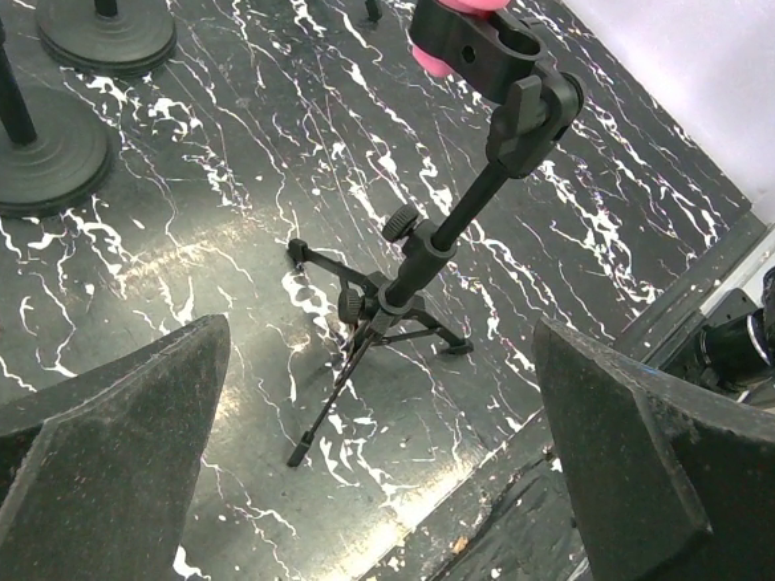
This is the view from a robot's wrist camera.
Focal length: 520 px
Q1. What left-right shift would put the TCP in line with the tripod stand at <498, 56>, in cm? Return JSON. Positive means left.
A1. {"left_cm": -3.9}

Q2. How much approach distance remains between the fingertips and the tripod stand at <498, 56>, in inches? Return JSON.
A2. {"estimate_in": 3.3}

